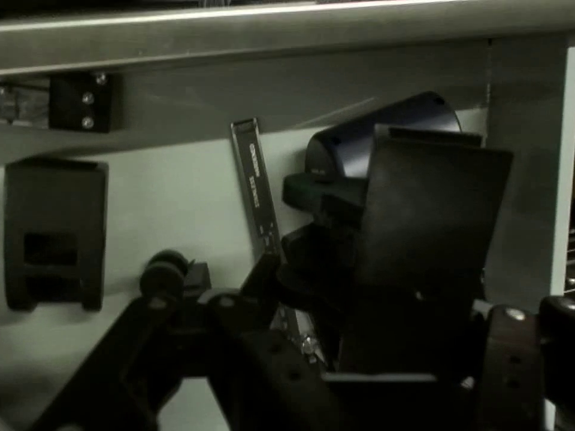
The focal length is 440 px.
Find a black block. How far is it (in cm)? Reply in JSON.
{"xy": [56, 234], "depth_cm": 21.1}
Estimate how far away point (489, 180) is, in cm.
12.2
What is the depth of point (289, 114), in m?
0.268
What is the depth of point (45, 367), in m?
0.269
